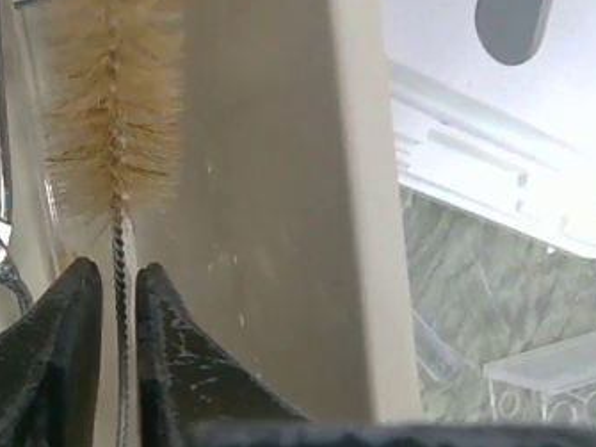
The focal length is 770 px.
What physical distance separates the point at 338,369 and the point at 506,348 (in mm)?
228

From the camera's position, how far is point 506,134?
13.26 inches

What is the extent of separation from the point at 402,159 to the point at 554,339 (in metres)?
0.12

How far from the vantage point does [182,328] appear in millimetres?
106

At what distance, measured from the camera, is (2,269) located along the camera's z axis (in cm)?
23.7

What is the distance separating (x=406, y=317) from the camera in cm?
14.6

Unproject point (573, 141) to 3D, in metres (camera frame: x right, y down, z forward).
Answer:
(0.116, -0.036, 0.356)

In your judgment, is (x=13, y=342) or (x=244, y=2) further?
(x=244, y=2)

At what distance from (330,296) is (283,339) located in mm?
21

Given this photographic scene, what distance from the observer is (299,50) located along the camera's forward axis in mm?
142

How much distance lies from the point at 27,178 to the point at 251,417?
0.18m

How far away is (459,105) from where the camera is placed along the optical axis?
32.3 cm

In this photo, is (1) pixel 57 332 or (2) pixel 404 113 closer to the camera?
(1) pixel 57 332

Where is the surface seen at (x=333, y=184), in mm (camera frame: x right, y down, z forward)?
(6, -7, 141)

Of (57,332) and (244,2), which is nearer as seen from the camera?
(57,332)

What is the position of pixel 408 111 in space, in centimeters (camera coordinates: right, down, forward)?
(4.1, -4.4, 30.9)

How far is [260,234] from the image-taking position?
164 mm

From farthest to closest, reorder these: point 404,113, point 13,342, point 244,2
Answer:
point 404,113 → point 244,2 → point 13,342

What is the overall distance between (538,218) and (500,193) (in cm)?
2.3

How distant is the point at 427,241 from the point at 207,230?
170 mm

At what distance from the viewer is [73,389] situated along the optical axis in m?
0.10

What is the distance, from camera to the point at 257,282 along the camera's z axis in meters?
0.17

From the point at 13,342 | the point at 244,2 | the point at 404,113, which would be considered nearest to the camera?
the point at 13,342
